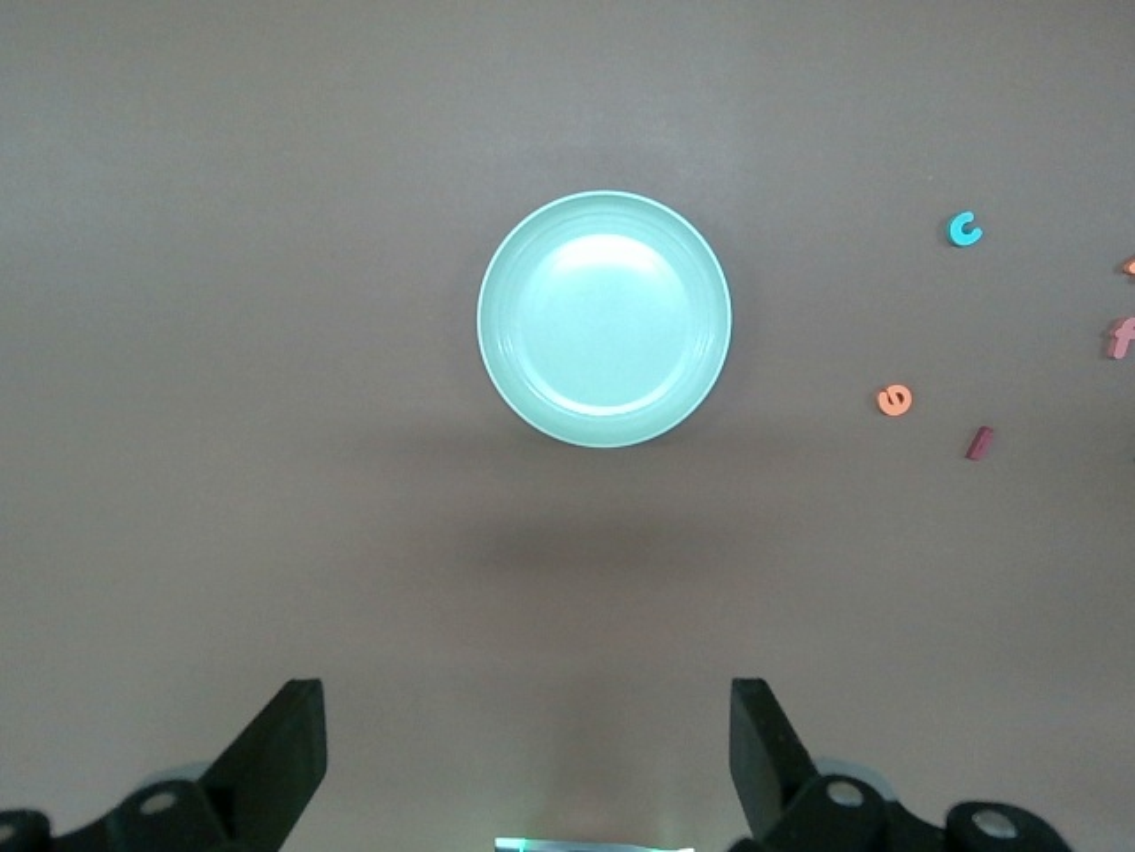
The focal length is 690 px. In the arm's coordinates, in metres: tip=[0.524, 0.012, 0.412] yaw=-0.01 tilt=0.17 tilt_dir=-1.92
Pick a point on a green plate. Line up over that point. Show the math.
Green plate: pixel (603, 320)
Going straight down, the gripper lands at: (589, 384)
Gap right in the image ≈ 0.012 m
Gap up in the image ≈ 0.051 m
Image right, in the arm's axes = (cos(yaw), sin(yaw)) = (cos(-0.01), sin(-0.01)) = (1.000, -0.010)
Image up, in the arm's axes = (-sin(yaw), cos(yaw)) = (0.010, 1.000)
Move = gap right * image right + gap up * image up = 0.012 * (1.000, -0.010) + 0.051 * (0.010, 1.000) = (0.013, 0.051) m
Target = tip + move = (0.524, 0.012) + (0.013, 0.051) = (0.537, 0.063) m
Length of the move = sqrt(0.013^2 + 0.051^2) = 0.053 m
Already lined up (within 0.02 m)? 0.053 >= 0.02, so no
